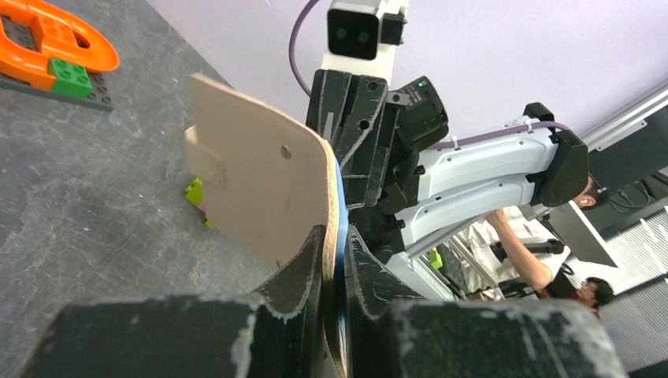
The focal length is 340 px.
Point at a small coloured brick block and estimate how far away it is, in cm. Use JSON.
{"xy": [72, 86], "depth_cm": 35.3}
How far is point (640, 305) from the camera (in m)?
3.698
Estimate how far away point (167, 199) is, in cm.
39.2
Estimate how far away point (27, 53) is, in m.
0.331
